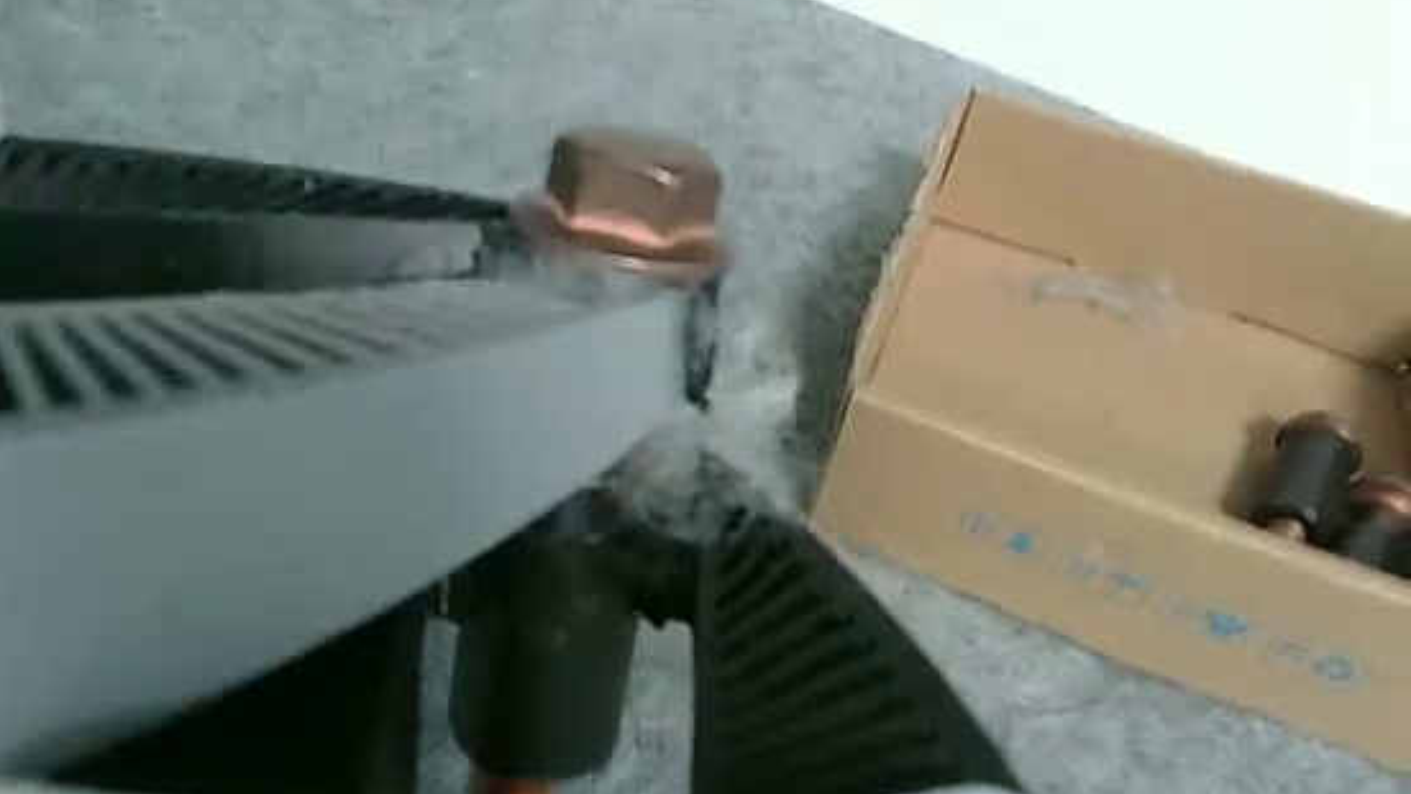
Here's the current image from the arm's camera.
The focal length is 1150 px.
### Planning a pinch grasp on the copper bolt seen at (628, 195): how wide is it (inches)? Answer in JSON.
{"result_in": 0.7}

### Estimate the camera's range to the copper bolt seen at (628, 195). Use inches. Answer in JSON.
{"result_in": 4.6}

